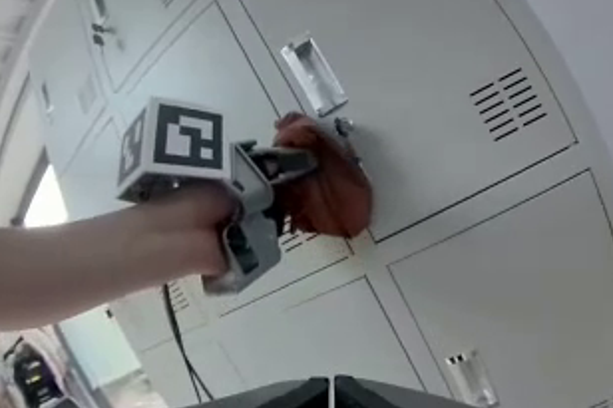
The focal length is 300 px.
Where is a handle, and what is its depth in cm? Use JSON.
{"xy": [313, 76], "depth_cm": 34.2}
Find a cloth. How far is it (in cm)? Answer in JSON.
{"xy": [331, 204], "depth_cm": 32.3}
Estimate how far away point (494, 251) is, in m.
0.314
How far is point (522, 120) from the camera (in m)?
0.276
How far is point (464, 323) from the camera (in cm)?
34.3
